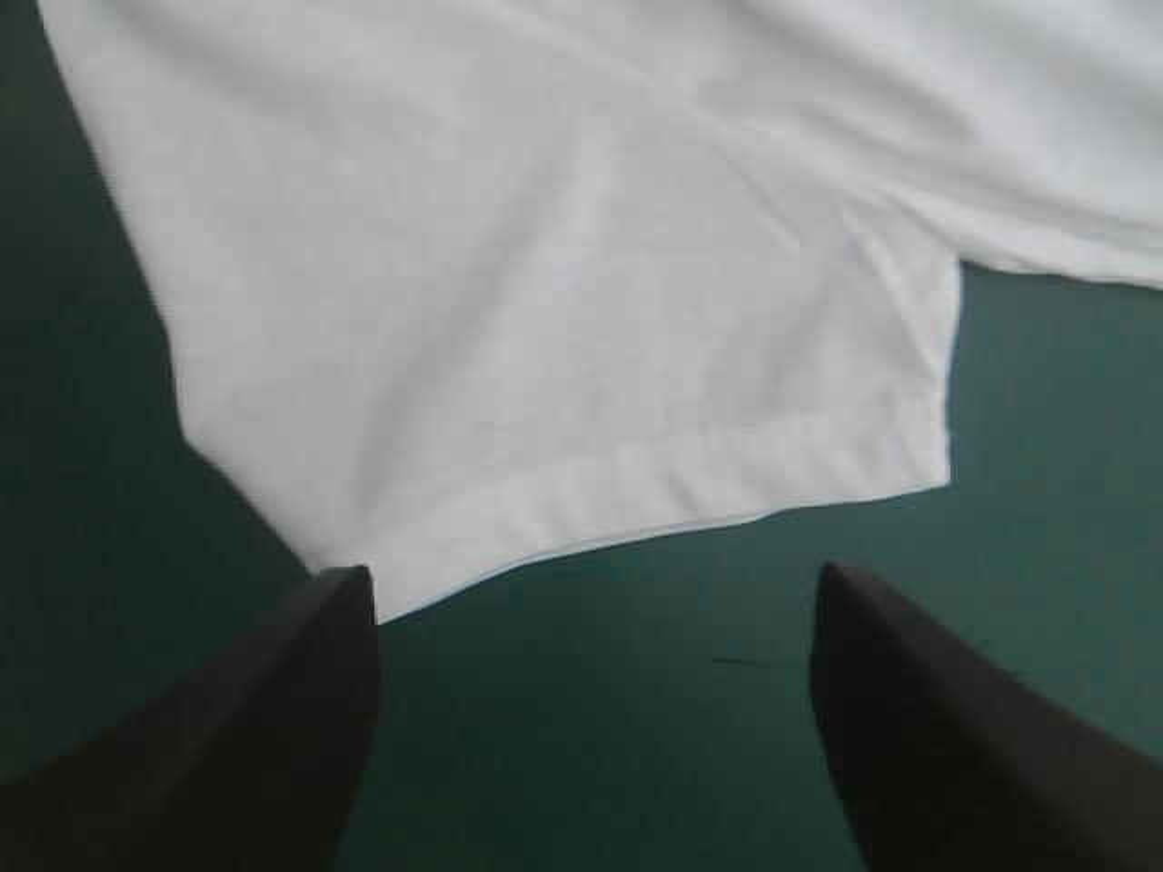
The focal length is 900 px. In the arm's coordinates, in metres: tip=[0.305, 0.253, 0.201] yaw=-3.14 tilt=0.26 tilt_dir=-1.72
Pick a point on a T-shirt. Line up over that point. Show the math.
T-shirt: at (522, 280)
Where the gripper would land: (566, 467)
Error right in the picture ≈ -0.013 m
Error up in the picture ≈ 0.048 m
Picture right, in the arm's axes = (cos(yaw), sin(yaw)) = (cos(-3.14), sin(-3.14)) = (-1.000, -0.002)
Picture up, in the arm's axes = (-sin(yaw), cos(yaw)) = (0.002, -1.000)
Move = error right · picture right + error up · picture up = -0.013 · (-1.000, -0.002) + 0.048 · (0.002, -1.000) = (0.013, -0.048) m
New position = tip + move = (0.305, 0.253) + (0.013, -0.048) = (0.318, 0.205) m
Length of the move = √(0.013² + (-0.048)²) = 0.050 m
Lined up before the move (within 0.02 m)? 0.050 ≥ 0.02, so no
